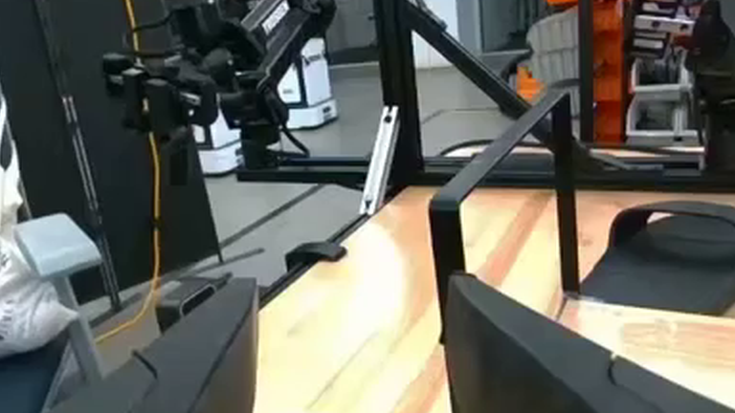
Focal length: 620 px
Q: Is 13 inches more than the distance from the fingertips to the black slide at <680, 266>?
A: no
